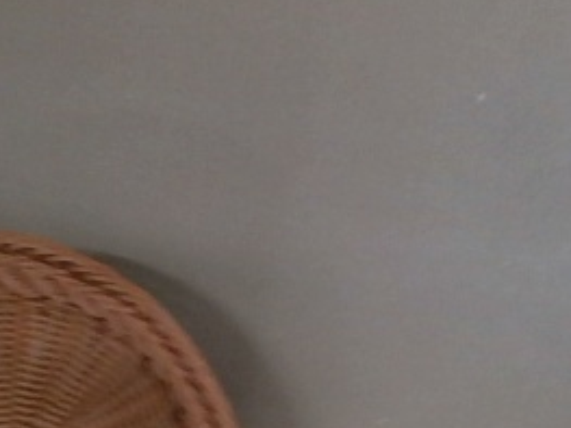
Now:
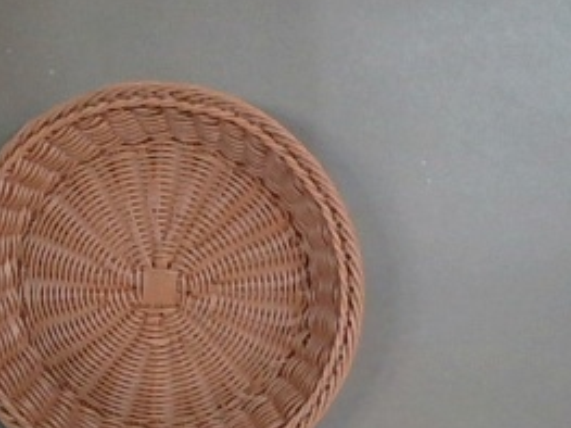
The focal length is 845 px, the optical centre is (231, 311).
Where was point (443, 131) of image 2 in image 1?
[419, 387]
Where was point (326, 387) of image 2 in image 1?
out of view
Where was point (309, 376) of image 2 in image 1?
out of view
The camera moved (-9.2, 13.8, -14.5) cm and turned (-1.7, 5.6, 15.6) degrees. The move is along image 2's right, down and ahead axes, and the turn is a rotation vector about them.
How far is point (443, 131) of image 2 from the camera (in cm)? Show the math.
Match in image 1: (419, 387)
Lens distortion: small
Without the rotation = (419, 387) rotated by (1.7, -5.6, -15.6) degrees = (344, 320)
Parallax in y = 320 − 131 = 189 px
Pixels from centre = 320 − 311 = 9 px
Depth = (focal length × move down − pixels from centre × move ahead) ÷ parallax = (845 × 13.8 − 9 × (-14.5)) ÷ 189 = (11661 − (-130.5)) ÷ 189 = 11791.5 ÷ 189 = 62.4 cm
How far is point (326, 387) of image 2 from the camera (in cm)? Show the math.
Match in image 1: out of view, so can't triangulate
Depth by eye ≈ 59.6 cm
